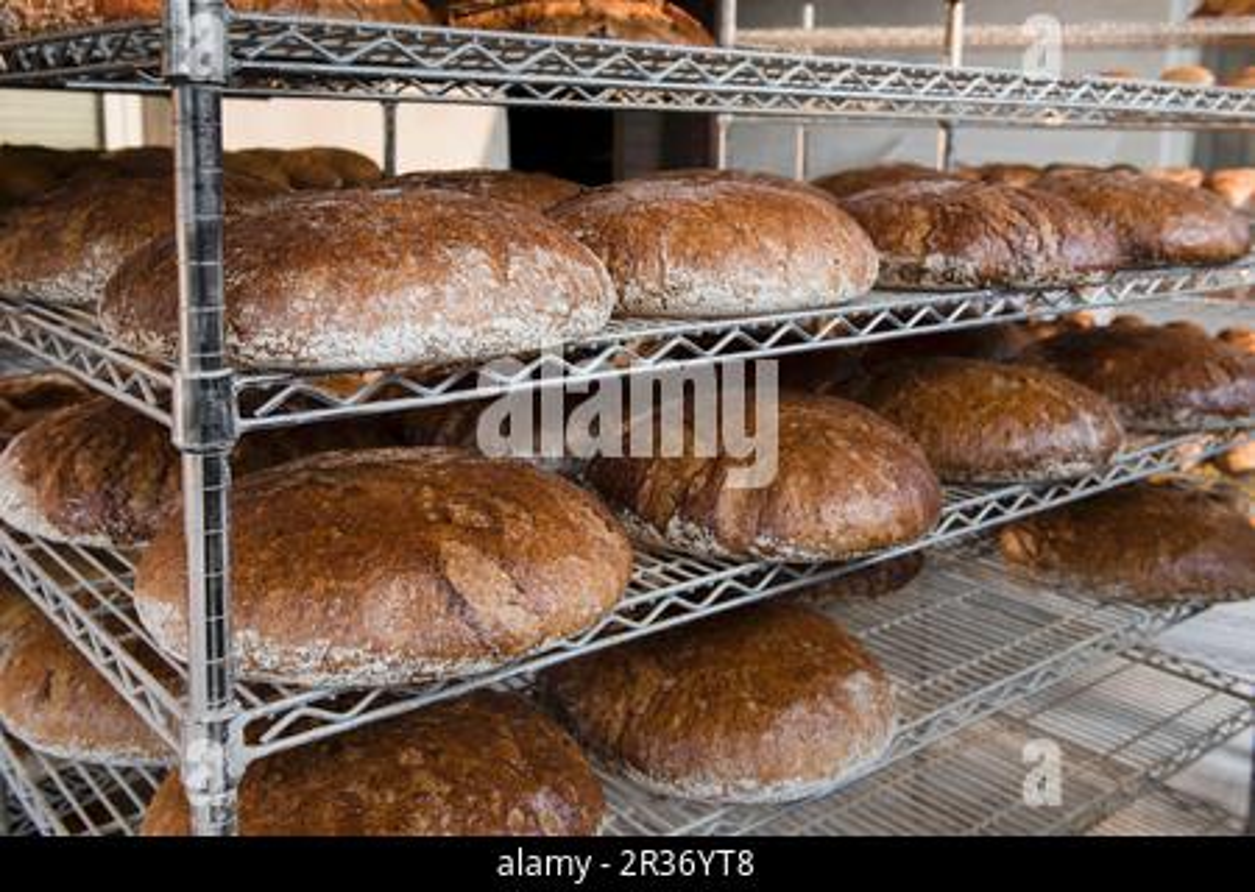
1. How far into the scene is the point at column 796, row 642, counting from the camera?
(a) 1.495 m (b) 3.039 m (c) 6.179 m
a
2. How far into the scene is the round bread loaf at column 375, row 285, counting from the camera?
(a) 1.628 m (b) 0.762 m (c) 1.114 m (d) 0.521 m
c
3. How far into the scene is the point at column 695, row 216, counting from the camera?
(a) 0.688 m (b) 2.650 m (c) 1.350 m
c
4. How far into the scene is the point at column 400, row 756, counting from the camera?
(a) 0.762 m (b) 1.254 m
b
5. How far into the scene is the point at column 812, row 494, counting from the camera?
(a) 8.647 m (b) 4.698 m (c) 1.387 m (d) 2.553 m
c
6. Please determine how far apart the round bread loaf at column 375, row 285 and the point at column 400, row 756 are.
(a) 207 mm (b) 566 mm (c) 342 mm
c
